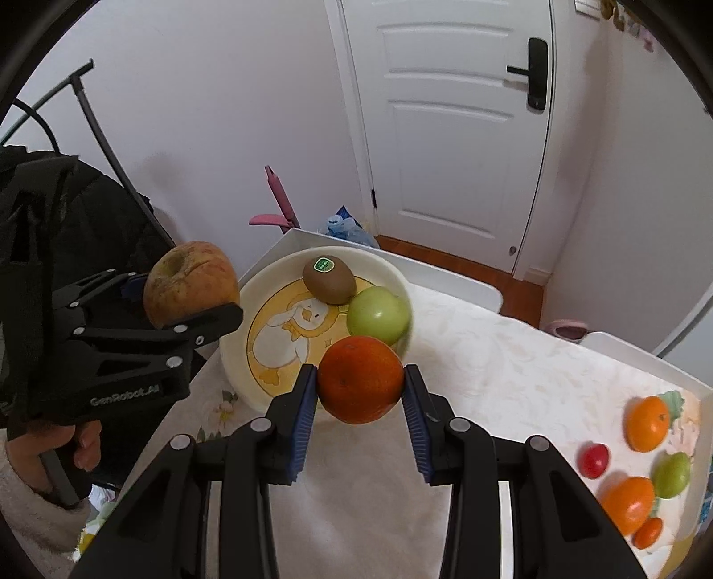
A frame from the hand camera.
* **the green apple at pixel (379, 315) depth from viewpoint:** 0.229 metres.
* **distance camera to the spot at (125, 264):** 0.366 metres.
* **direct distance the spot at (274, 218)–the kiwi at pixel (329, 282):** 0.315 metres.
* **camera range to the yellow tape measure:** No yellow tape measure in this image.
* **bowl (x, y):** (276, 276)
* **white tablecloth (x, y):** (490, 356)
